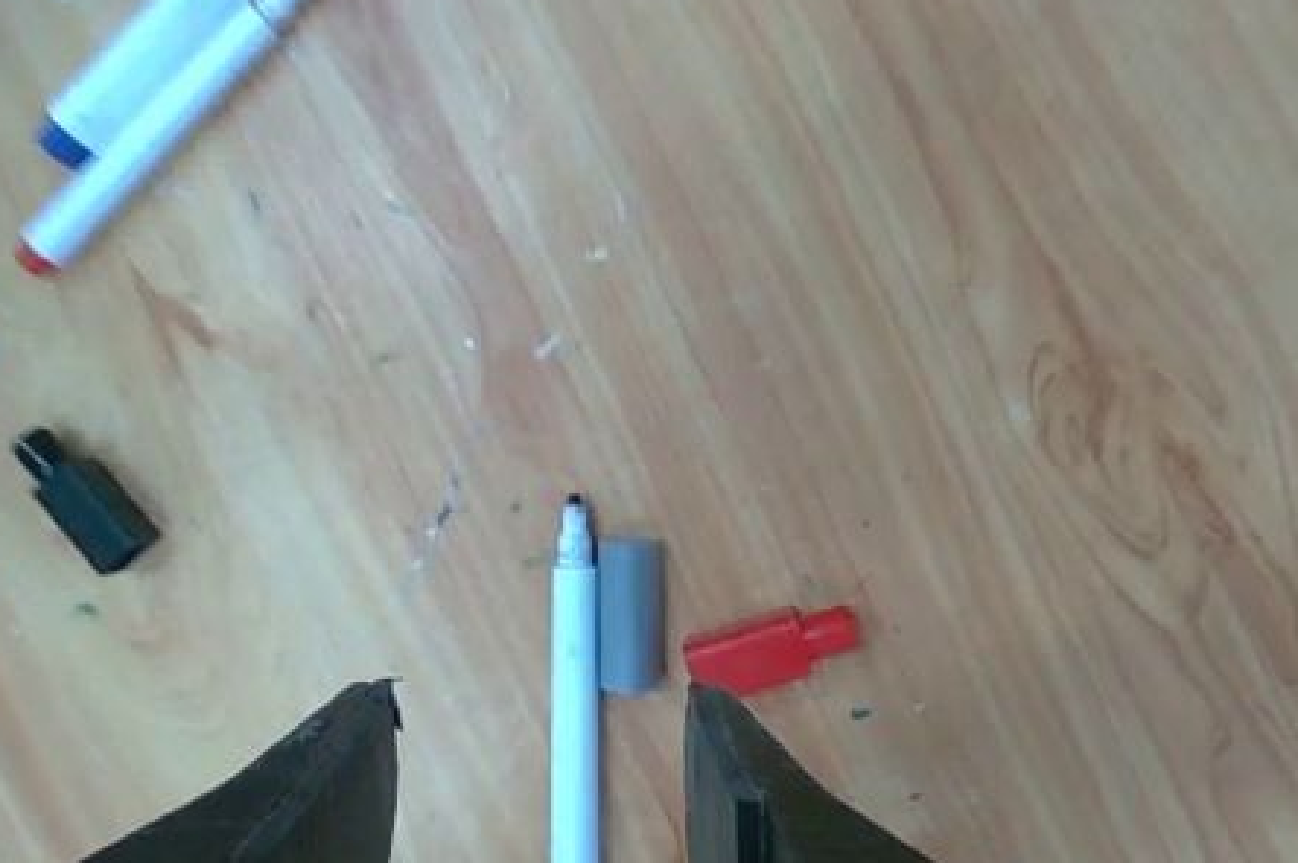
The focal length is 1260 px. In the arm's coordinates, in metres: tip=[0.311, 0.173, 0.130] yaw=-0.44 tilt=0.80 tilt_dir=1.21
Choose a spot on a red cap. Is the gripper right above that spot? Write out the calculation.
Red cap: pixel (756, 654)
Where the gripper would land: (599, 612)
Error right in the image ≈ 0.031 m
Error up in the image ≈ -0.007 m
Image right, in the arm's axes = (cos(yaw), sin(yaw)) = (cos(-0.44), sin(-0.44)) = (0.905, -0.426)
Image up, in the arm's axes = (-sin(yaw), cos(yaw)) = (0.426, 0.905)
Move = error right × image right + error up × image up = 0.031 × (0.905, -0.426) + (-0.007) × (0.426, 0.905) = (0.025, -0.020) m
Target = tip + move = (0.311, 0.173) + (0.025, -0.020) = (0.336, 0.153) m
Distance to move = √(0.025² + (-0.020)²) = 0.032 m
Lined up (within 0.02 m)? 0.032 ≥ 0.02, so no
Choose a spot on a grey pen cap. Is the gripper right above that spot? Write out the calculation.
Grey pen cap: pixel (628, 552)
Where the gripper would land: (599, 612)
Error right in the image ≈ 0.005 m
Error up in the image ≈ 0.012 m
Image right, in the arm's axes = (cos(yaw), sin(yaw)) = (cos(-0.44), sin(-0.44)) = (0.905, -0.426)
Image up, in the arm's axes = (-sin(yaw), cos(yaw)) = (0.426, 0.905)
Move = error right × image right + error up × image up = 0.005 × (0.905, -0.426) + 0.012 × (0.426, 0.905) = (0.010, 0.009) m
Target = tip + move = (0.311, 0.173) + (0.010, 0.009) = (0.321, 0.182) m
Distance to move = √(0.010² + 0.009²) = 0.013 m
Lined up (within 0.02 m)? 0.013 < 0.02, so yes
